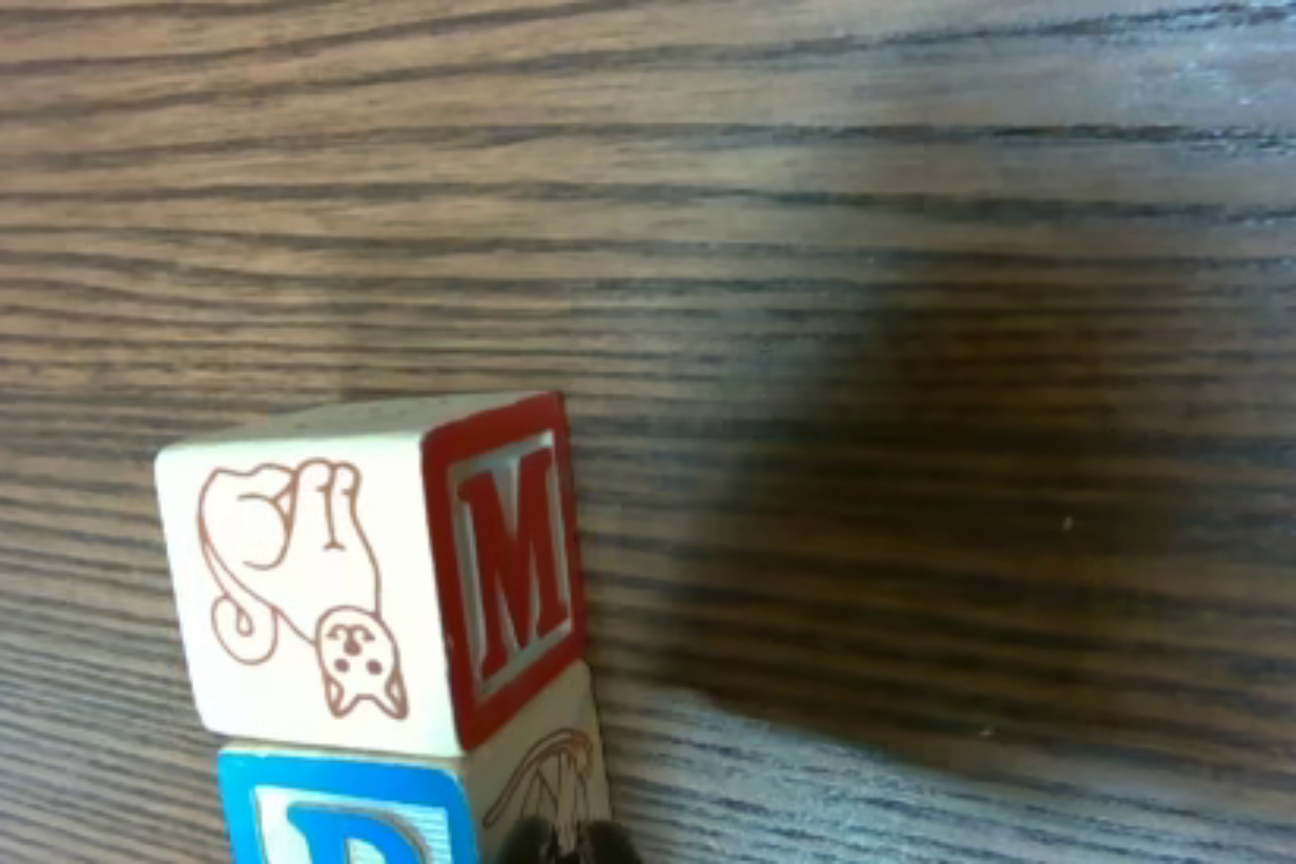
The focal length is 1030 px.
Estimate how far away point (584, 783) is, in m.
0.115
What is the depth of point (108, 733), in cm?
15.4
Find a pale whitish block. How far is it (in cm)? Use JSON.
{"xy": [370, 521], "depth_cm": 8.9}
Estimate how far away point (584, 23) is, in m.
0.103
